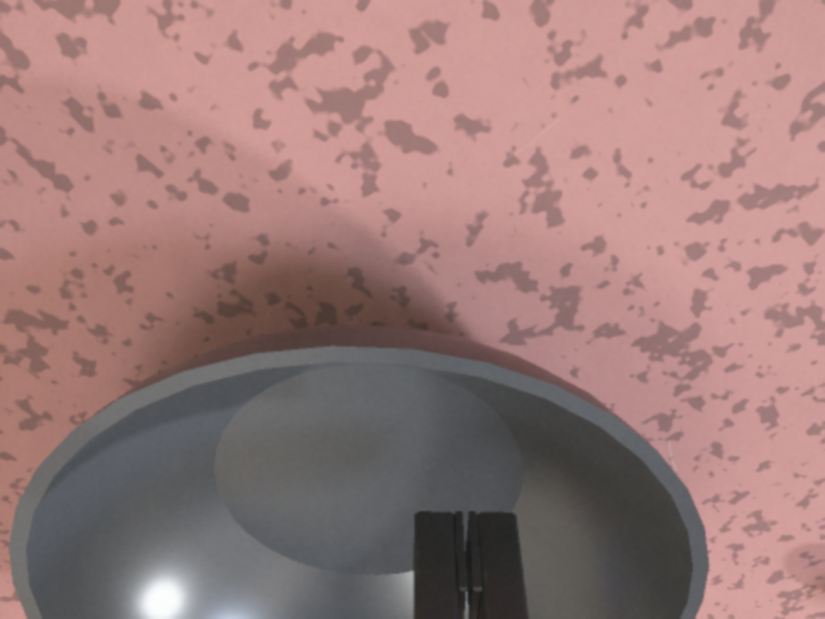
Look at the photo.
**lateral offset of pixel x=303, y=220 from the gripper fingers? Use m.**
left by 0.03 m

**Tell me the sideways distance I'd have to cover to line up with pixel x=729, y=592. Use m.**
right by 0.08 m

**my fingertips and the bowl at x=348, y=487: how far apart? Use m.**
0.04 m

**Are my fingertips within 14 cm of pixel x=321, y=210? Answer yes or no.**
yes

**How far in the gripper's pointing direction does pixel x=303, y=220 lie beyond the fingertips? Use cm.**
3 cm

